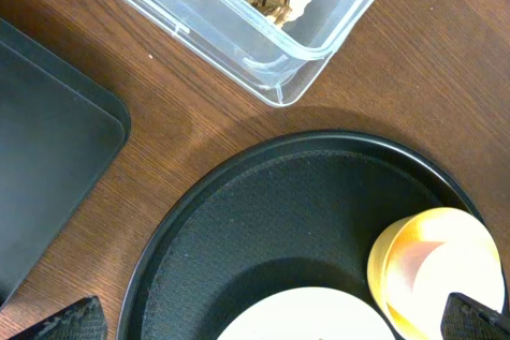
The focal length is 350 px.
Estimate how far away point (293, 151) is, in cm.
31.0
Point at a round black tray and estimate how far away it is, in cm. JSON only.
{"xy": [272, 227], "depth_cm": 30.6}
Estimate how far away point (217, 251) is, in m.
0.29
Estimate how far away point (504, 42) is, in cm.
38.8
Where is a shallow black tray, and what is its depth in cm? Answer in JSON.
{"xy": [31, 126], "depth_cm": 26.0}
